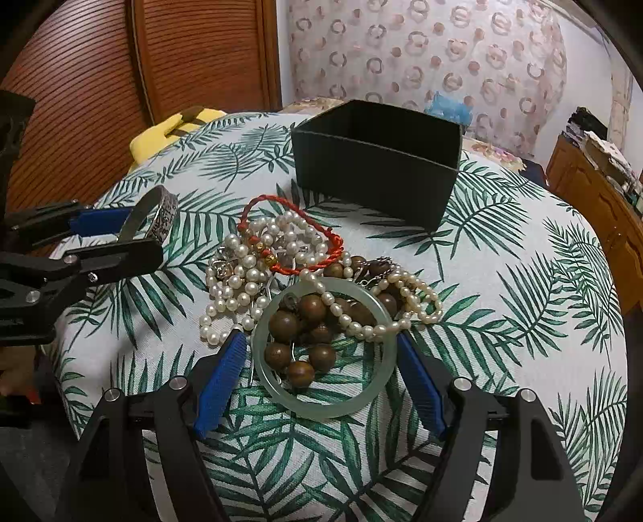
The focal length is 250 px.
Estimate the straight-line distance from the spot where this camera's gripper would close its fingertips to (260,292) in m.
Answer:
0.045

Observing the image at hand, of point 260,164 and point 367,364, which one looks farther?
point 260,164

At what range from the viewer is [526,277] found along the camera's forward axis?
14.7cm

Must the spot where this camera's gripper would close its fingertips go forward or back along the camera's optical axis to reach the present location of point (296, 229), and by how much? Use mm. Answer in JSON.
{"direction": "forward", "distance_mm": 30}

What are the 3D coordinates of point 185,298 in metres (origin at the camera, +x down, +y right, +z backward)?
(0.019, -0.089, -0.147)

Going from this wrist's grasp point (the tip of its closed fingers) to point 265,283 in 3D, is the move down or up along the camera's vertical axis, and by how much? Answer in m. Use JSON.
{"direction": "up", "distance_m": 0.029}

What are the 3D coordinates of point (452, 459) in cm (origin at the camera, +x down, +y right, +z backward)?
(4.8, 3.4, -4.2)

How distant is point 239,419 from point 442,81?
7.227 feet

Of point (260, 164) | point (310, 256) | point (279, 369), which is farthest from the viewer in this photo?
point (260, 164)

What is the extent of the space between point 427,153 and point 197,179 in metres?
0.257

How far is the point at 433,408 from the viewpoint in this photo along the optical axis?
67mm

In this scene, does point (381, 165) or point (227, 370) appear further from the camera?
point (381, 165)

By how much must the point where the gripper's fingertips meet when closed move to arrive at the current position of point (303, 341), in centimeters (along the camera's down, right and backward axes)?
(0.0, -1.0, 0.4)

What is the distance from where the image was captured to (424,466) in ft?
0.275

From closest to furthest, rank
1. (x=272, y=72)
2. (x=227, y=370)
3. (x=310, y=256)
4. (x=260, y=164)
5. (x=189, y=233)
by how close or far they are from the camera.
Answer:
(x=227, y=370)
(x=310, y=256)
(x=189, y=233)
(x=260, y=164)
(x=272, y=72)

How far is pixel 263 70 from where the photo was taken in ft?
3.265

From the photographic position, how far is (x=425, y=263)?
15.8 cm

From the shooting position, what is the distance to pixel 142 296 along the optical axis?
14.6 cm

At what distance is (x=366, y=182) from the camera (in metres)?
0.175

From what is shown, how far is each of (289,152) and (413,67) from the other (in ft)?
6.413

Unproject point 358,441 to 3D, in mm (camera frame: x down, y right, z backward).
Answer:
(81, 18, -96)

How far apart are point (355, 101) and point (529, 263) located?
9.58 inches

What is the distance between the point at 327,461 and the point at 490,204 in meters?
0.255

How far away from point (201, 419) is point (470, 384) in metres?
0.091

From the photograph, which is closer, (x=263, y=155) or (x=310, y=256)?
(x=310, y=256)

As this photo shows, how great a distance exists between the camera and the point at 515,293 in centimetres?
13.9

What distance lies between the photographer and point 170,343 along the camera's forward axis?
12.7cm
